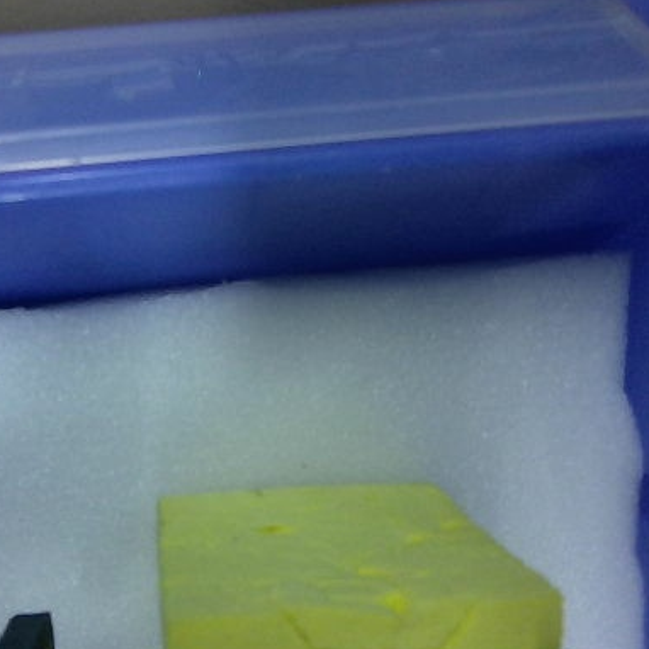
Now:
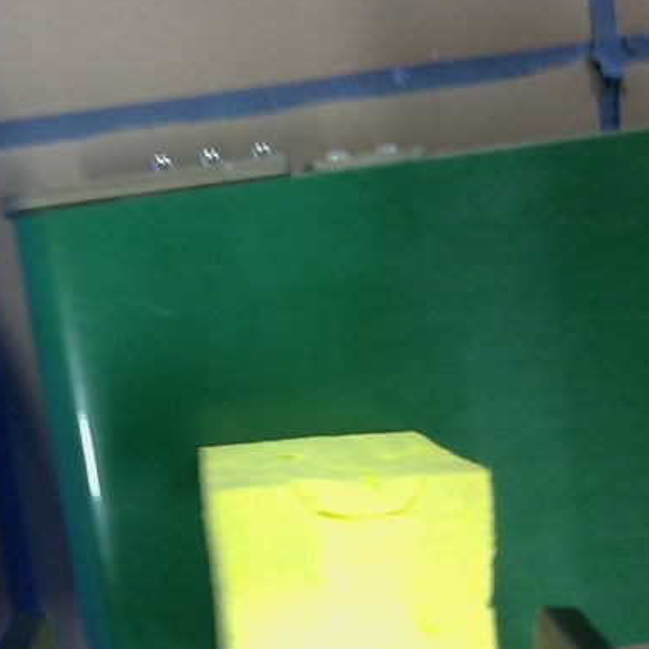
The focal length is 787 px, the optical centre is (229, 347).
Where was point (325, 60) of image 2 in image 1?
out of view
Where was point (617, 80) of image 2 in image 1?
out of view
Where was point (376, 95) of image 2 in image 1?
out of view
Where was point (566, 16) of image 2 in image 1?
out of view
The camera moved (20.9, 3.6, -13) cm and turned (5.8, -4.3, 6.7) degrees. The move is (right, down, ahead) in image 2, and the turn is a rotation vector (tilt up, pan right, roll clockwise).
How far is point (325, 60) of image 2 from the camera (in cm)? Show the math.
Match in image 1: out of view, so can't triangulate
Depth by eye ≈ 32.3 cm
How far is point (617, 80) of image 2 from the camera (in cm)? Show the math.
Match in image 1: out of view, so can't triangulate
Depth by eye ≈ 32.3 cm
